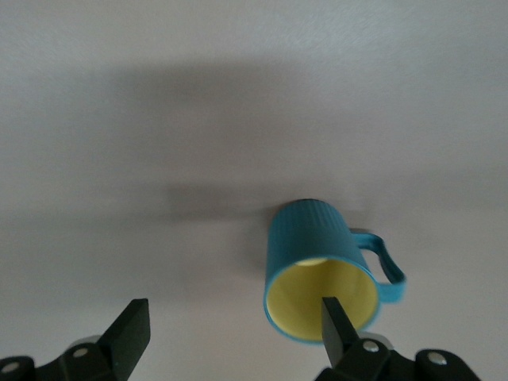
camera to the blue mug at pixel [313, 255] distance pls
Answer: 204 millimetres
